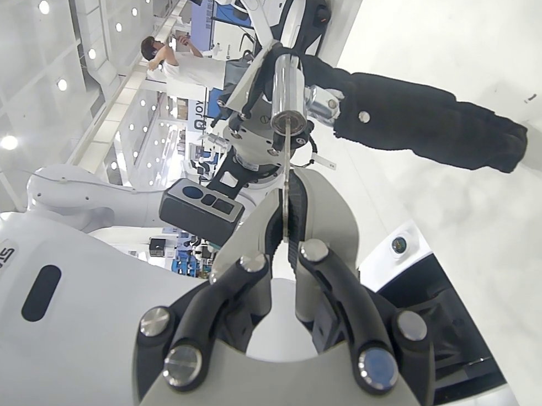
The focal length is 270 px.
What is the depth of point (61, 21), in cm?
398.5
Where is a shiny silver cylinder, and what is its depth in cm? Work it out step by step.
Location: (287, 93)
Opposite edges: (272, 93), (304, 95)
Size in pixels = sqrt((304 - 272)^2 + (95 - 93)^2) = 32 px
Physical size: about 1.8 cm
Depth = focal length * physical size / size in pixels = 270 * 1.8 / 32 = 15.2 cm
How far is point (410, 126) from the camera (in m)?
0.196
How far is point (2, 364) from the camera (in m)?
0.242
